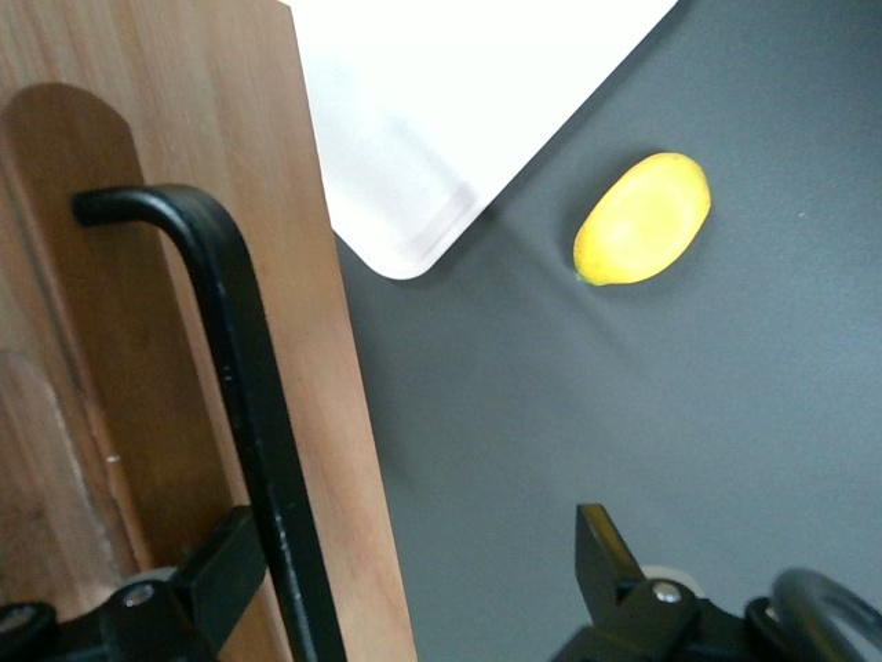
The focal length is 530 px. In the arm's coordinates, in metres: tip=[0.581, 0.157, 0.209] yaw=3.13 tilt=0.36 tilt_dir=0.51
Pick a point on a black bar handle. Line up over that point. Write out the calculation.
Black bar handle: pixel (210, 242)
Spot straight below the gripper: (537, 313)
Gap right in the image ~ -0.024 m
Gap up in the image ~ 0.083 m
Image right, in the arm's axes = (cos(yaw), sin(yaw)) = (cos(3.13), sin(3.13)) = (-1.000, 0.012)
Image up, in the arm's axes = (-sin(yaw), cos(yaw)) = (-0.012, -1.000)
Move = gap right * image right + gap up * image up = -0.024 * (-1.000, 0.012) + 0.083 * (-0.012, -1.000) = (0.023, -0.083) m
Goal = tip + move = (0.581, 0.157) + (0.023, -0.083) = (0.604, 0.074) m
Length of the move = sqrt(0.023**2 + (-0.083)**2) = 0.086 m
Lined up before moving (within 0.02 m)? 0.086 >= 0.02, so no
